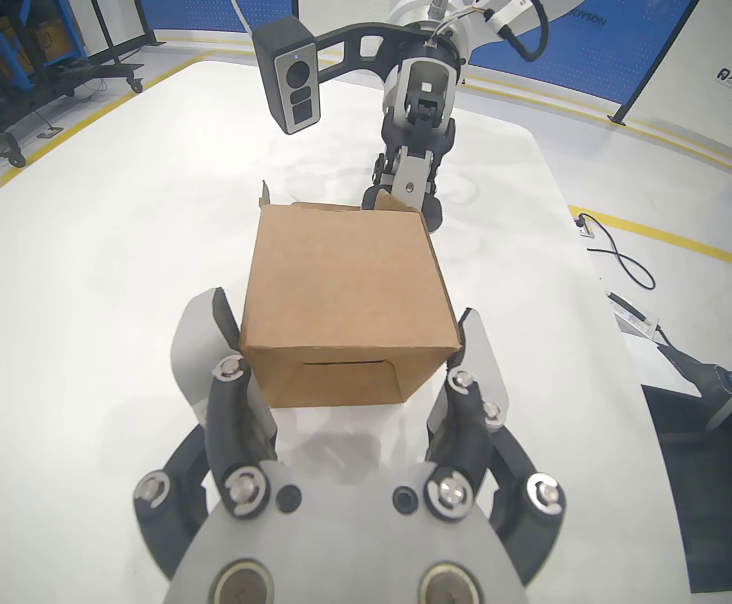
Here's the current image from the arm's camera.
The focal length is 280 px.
Pick the farther one: the spot at pixel x=218, y=35 or the spot at pixel x=434, y=379.
the spot at pixel x=218, y=35

Pick the farther one: the spot at pixel x=407, y=134 or the spot at pixel x=277, y=333.
the spot at pixel x=407, y=134

Pick the farther one: the spot at pixel x=618, y=346 or the spot at pixel x=399, y=155.
the spot at pixel x=618, y=346

Estimate how far the spot at pixel x=218, y=35 lies from the spot at pixel x=399, y=155 in the physical scene. Report lengths in meters.
3.509 metres

Is the spot at pixel x=571, y=358 nearer than 0.1 metres to the camera or not? Return a boolean.
false

